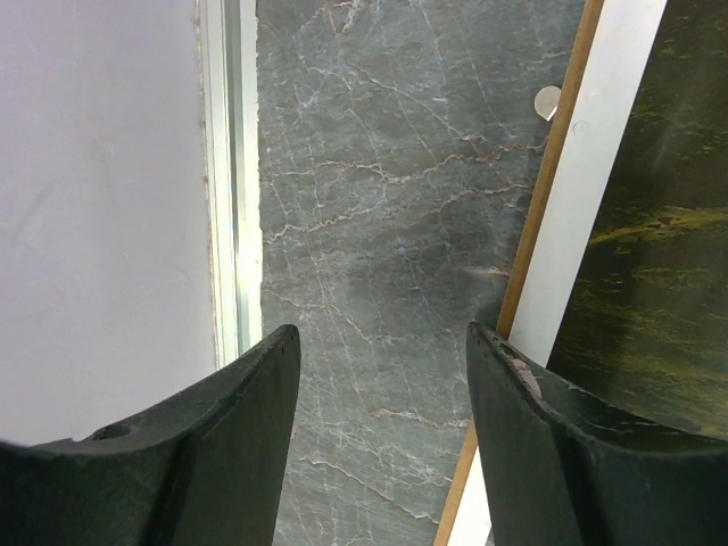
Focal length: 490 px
[INFO] depth at the spot at pixel [303, 49]: 16 centimeters
[INFO] camera-to-spot at pixel [214, 302] distance: 29 centimeters
[INFO] measured depth of the spot at pixel [349, 493]: 20 centimeters
